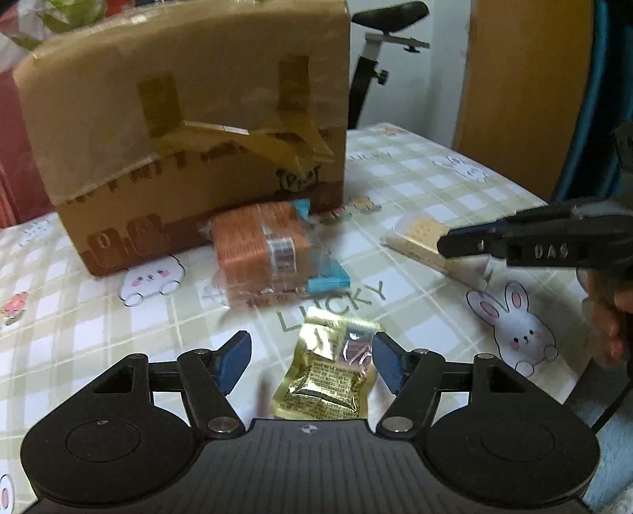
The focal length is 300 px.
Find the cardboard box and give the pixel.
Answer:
(190, 119)

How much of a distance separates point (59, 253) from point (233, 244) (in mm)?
280

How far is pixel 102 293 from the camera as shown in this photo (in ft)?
0.78

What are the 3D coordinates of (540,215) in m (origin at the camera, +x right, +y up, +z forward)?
(0.174, 0.039, 0.171)

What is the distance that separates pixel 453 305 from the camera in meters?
0.22

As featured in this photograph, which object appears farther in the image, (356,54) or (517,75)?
(356,54)

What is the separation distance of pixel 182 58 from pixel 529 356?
351 millimetres

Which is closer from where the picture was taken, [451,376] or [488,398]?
[488,398]

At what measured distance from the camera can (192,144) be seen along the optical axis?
19.3cm

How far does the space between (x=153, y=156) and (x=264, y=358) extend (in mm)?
180

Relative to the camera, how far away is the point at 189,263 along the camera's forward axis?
0.27 m

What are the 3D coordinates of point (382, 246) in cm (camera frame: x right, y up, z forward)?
(7.0, 2.0, 28.0)

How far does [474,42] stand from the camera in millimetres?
425

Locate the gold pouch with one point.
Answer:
(330, 372)

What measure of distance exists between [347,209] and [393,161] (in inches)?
6.56

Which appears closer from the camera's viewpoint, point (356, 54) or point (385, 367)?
point (385, 367)

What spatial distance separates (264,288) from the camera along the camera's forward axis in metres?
0.21

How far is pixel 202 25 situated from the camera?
0.15 meters

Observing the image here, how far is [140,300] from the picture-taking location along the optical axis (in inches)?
9.12
